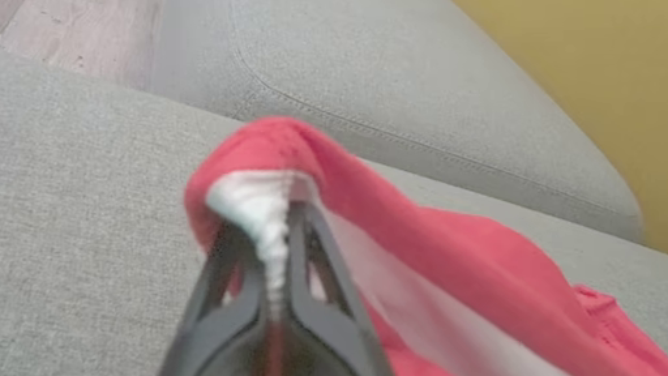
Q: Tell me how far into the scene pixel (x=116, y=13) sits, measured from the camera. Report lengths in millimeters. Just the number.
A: 1393
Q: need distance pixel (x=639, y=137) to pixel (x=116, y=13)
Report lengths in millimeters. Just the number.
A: 1077
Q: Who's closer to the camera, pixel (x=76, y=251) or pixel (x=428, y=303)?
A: pixel (x=428, y=303)
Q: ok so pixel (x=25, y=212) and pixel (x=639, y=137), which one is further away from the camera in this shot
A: pixel (x=639, y=137)
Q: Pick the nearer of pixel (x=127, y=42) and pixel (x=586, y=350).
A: pixel (x=586, y=350)
